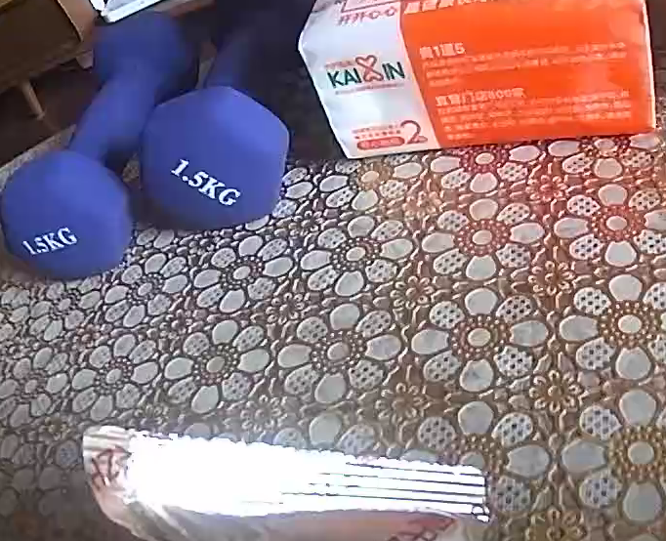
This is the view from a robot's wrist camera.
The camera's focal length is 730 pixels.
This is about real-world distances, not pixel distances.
**What's the spatial distance between point (162, 520) and point (508, 501)?**
11.2 centimeters.

**In the actual world, point (345, 95) is how far from point (358, 163)?**
4.1 centimeters.

**point (508, 501) further than 40 centimeters from cam**
No.

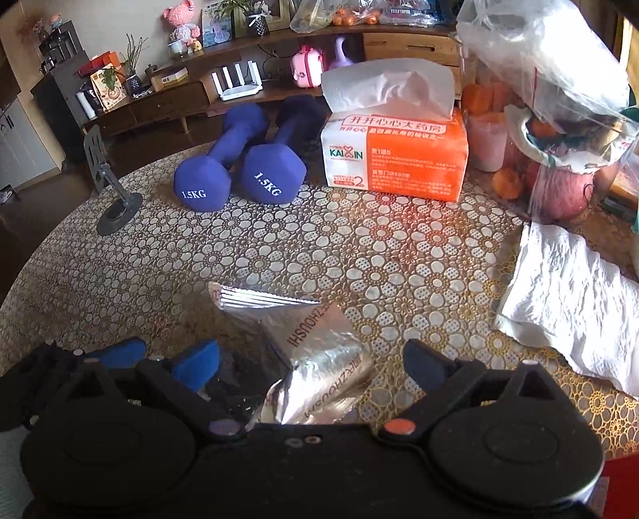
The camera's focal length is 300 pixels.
**What's the spatial distance between point (139, 294) and point (476, 89)?**
38.5 centimeters.

**In the actual world, point (258, 65) is how far from point (248, 323)?**
174.8 centimeters.

**point (451, 213) further than 11 centimeters from cam**
Yes.

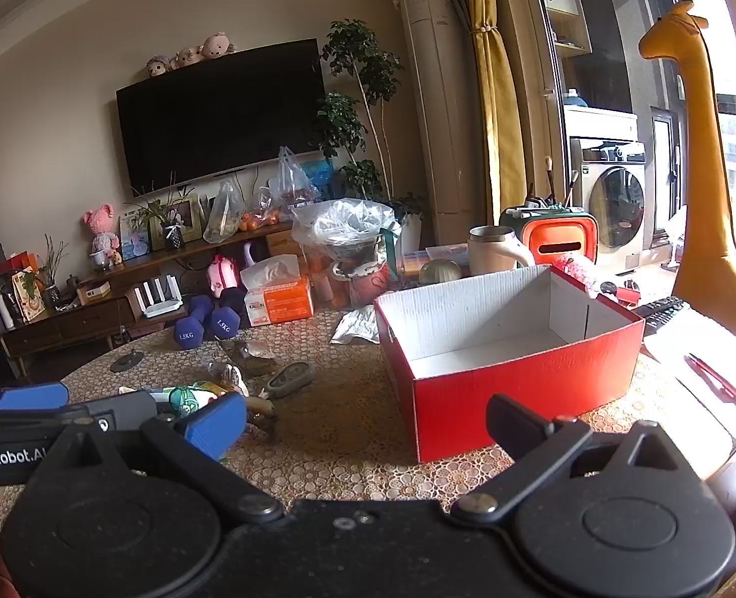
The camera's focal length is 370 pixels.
**What's the spatial distance between point (269, 118) and point (462, 130)?**
102.8 centimeters.

**In the actual world, point (281, 233) is how far from point (345, 161)?**
59.6 centimeters.

**point (269, 118) further than 300 centimeters from cam**
No.

